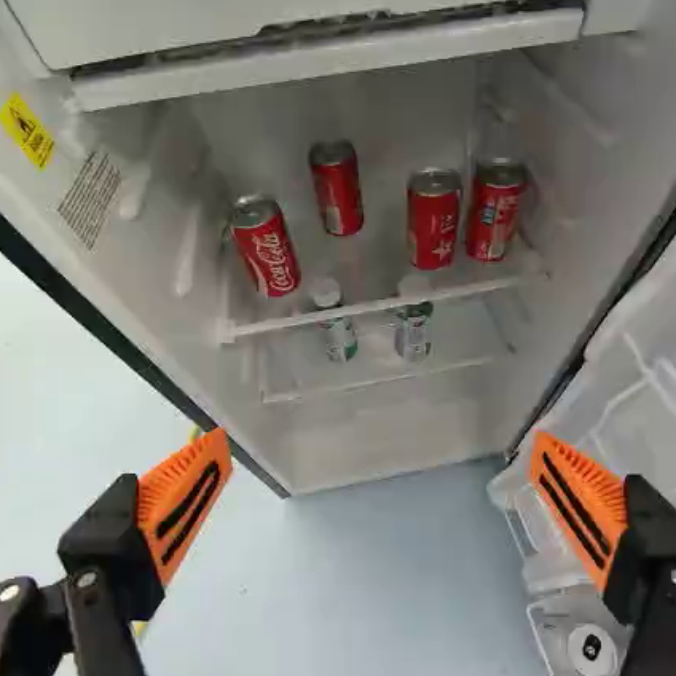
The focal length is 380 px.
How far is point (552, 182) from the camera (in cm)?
39.9
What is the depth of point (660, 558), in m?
0.109
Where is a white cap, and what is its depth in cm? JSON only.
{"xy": [324, 290], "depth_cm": 50.4}
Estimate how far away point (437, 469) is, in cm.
73.6
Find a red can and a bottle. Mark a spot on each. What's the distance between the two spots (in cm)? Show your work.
Red can: pixel (257, 227), depth ≈ 37.8 cm
Bottle: pixel (341, 341), depth ≈ 56.3 cm
Gap across the image ≈ 12.5 cm
Depth gap = 56.3 − 37.8 = 18.5 cm
Straight-line distance = √(gap across the image² + depth gap²) = √(12.5² + 18.5²) = 22.3 cm
